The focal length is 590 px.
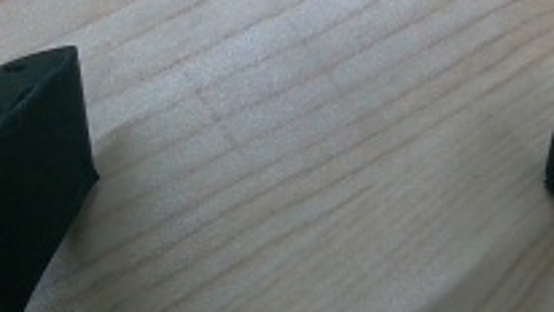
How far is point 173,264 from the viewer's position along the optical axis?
10.2cm

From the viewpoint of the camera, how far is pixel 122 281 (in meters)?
0.101

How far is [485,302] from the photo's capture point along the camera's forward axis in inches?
3.94

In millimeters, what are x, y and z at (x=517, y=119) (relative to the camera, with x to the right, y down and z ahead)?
(46, -7, 110)

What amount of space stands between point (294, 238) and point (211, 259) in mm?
15

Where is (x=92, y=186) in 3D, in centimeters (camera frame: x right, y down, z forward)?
(-3.2, 0.5, 10.4)

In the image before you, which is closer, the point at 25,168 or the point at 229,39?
the point at 25,168

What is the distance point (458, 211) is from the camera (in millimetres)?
105

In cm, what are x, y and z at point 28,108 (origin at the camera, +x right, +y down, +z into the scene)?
(-3.3, -0.6, 7.7)

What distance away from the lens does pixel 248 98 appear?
0.111 m

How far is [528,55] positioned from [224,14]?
62 mm

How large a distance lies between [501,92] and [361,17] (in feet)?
0.102

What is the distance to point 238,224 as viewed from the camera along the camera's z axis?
4.09 inches

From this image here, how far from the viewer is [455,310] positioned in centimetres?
10.0

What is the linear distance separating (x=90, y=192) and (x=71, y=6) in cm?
4.0

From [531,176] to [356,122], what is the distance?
0.109 feet

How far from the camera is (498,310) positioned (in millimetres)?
100

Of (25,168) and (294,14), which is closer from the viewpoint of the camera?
(25,168)

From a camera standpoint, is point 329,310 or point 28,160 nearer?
point 28,160

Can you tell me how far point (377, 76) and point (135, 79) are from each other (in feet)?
0.154

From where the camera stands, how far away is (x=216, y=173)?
0.350 feet
